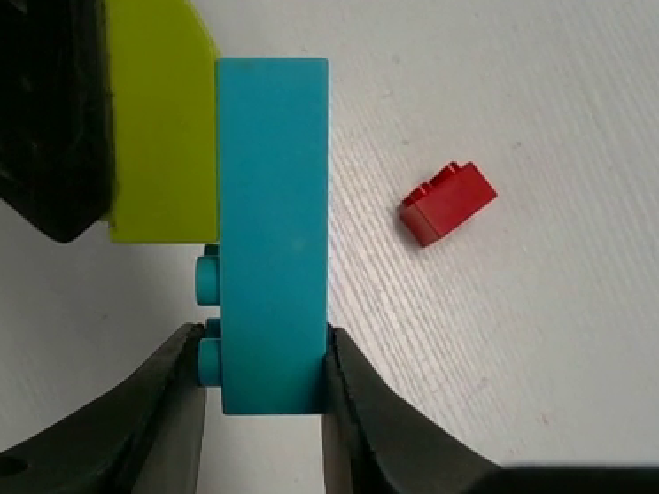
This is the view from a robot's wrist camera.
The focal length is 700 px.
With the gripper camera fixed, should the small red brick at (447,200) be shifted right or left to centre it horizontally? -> left
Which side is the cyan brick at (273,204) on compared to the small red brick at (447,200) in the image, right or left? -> left
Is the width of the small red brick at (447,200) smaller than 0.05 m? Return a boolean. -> true
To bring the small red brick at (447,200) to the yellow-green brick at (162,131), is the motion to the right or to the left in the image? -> left
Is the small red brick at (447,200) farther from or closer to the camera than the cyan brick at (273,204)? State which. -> farther
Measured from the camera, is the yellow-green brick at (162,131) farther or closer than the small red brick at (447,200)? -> closer
